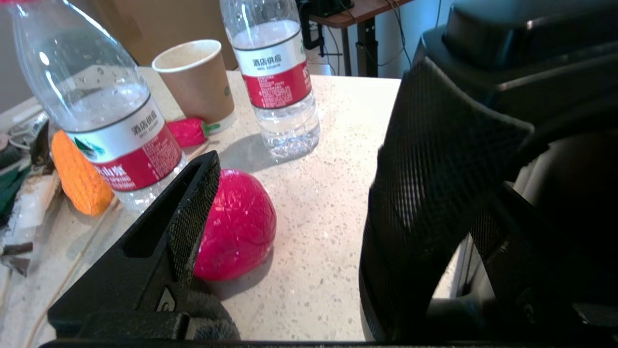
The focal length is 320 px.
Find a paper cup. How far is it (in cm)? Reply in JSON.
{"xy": [189, 66], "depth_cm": 33.2}
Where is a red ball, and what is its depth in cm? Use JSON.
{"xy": [241, 221], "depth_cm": 20.4}
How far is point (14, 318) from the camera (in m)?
0.24
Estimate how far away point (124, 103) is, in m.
0.21
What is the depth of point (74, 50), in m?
0.18
